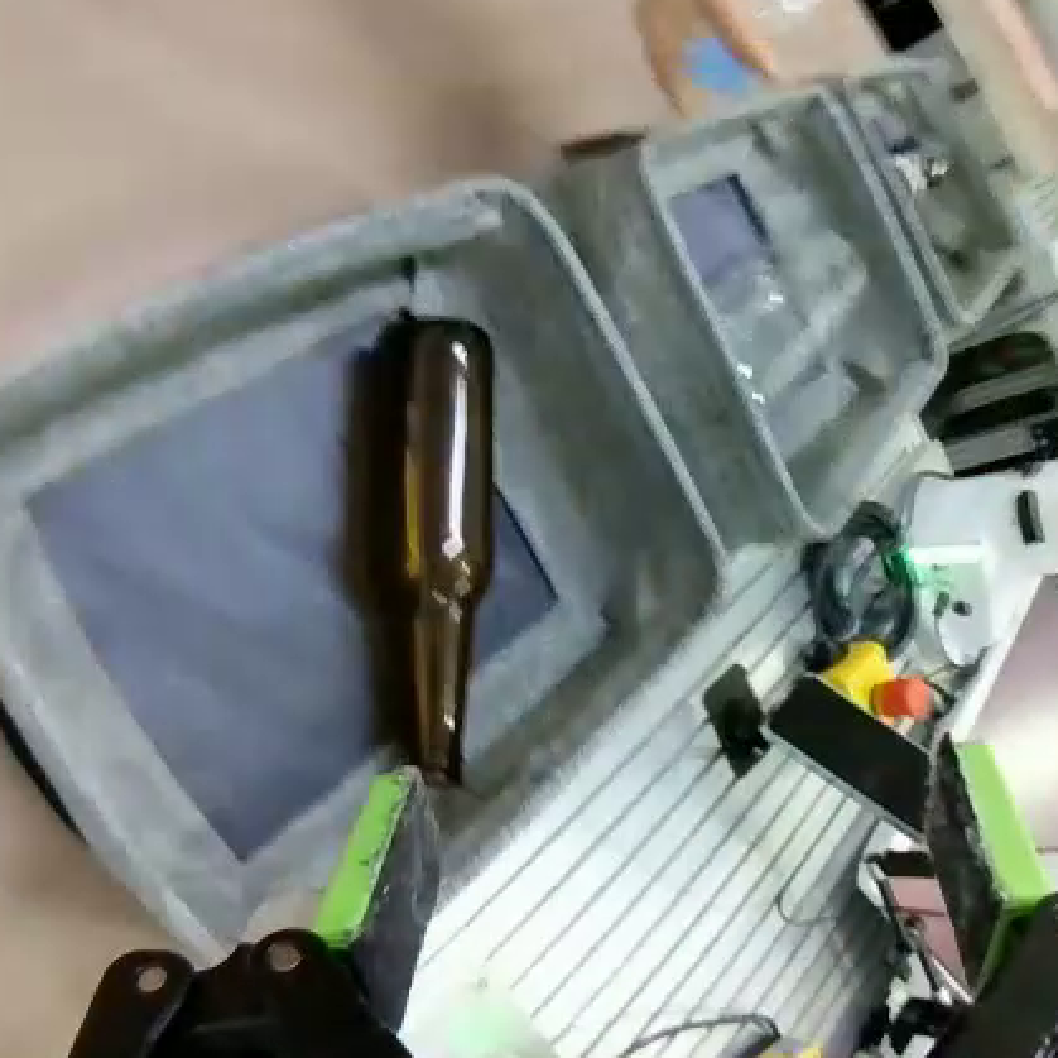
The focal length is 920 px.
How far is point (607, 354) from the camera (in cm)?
40.6
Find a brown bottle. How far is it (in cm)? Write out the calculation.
Pixel: (448, 352)
Endpoints: (446, 321), (446, 778)
Size in the image = 778 - 321 = 457 px
Physical size ~ 19.0 cm
Distance = focal length * physical size / size in the image = 920 * 19.0 / 457 = 38.2 cm
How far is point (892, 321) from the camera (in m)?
0.63
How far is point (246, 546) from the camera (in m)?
0.36
